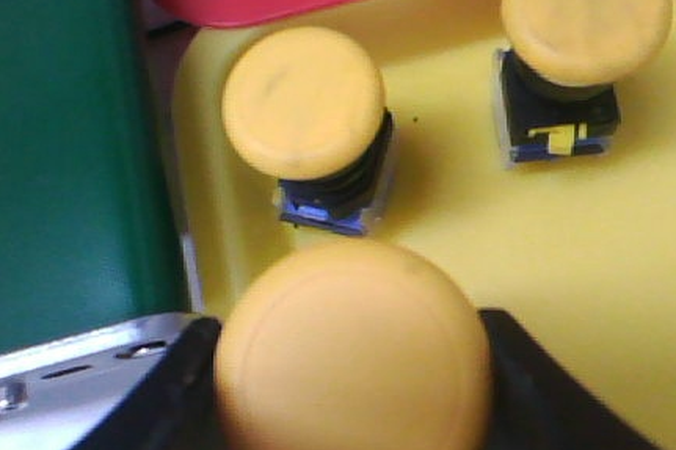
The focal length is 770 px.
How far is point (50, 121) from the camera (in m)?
0.19
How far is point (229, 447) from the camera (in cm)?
9.5
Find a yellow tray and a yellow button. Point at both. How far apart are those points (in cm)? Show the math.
Yellow tray: pixel (675, 264), depth ~ 22.8 cm
Yellow button: pixel (352, 370), depth ~ 9.4 cm
Gap in the image plane ~ 9.6 cm
Depth gap = 22.8 - 9.4 = 13.4 cm
Straight-line distance = sqrt(gap in the image plane**2 + depth gap**2) = sqrt(9.6**2 + 13.4**2) = 16.5 cm
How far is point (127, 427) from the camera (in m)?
0.08
